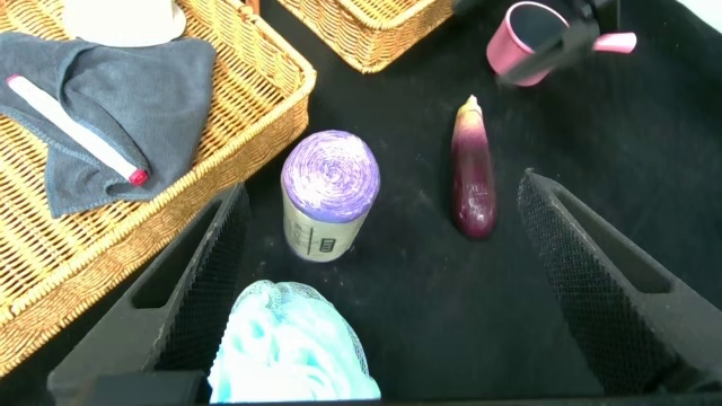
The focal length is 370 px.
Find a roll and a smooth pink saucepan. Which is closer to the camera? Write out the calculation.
Roll: pixel (329, 174), depth ~ 23.0 cm
Smooth pink saucepan: pixel (508, 50), depth ~ 41.5 cm
Depths: 23.0 < 41.5
Closer: roll
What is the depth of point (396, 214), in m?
0.350
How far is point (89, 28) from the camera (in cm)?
33.3
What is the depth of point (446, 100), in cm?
41.9
